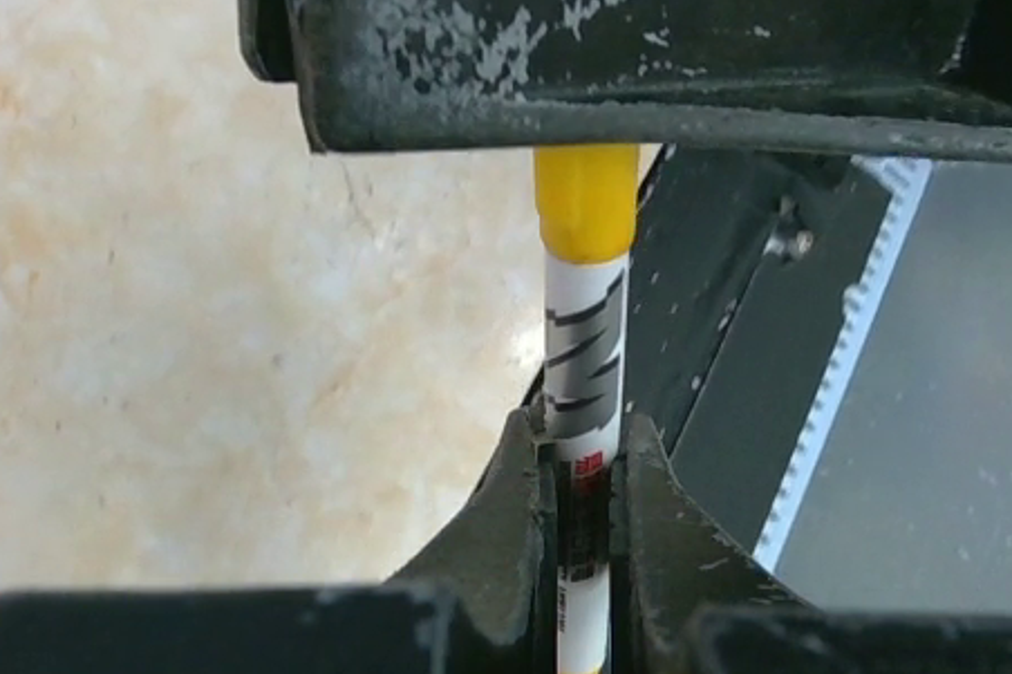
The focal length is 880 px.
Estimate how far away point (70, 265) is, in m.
0.287
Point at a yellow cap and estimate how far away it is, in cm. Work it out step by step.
Position in the image: (587, 182)
Edge pixels: (536, 203), (634, 203)
Size in the image = 634 - 536 = 98 px
Actual size: about 1.1 cm
Distance = focal length * actual size / size in the image = 880 * 1.1 / 98 = 9.9 cm
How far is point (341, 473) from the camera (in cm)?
31.1
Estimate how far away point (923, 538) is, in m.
0.405
